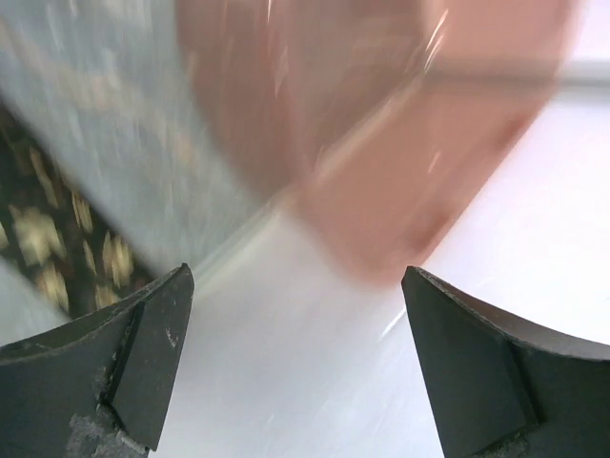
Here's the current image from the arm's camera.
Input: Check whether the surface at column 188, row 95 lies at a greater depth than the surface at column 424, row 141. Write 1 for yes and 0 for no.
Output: 0
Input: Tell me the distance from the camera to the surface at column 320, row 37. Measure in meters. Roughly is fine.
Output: The depth is 0.37 m.
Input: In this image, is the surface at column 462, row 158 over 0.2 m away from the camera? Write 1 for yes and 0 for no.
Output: 1
